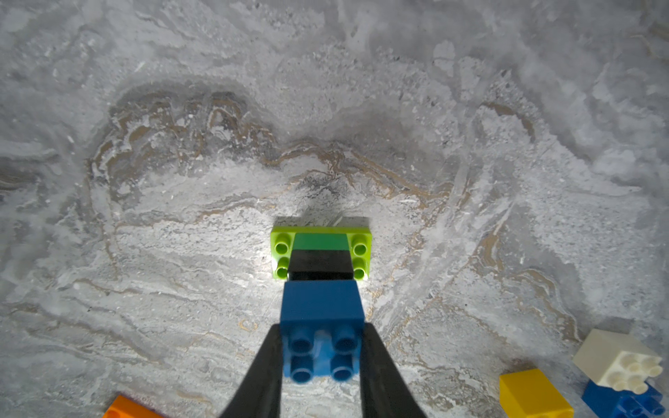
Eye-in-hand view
The width of the blue lego brick at (321, 324) is 0.030 meters.
The camera's distance to the blue lego brick at (321, 324) comes out to 0.086 meters.
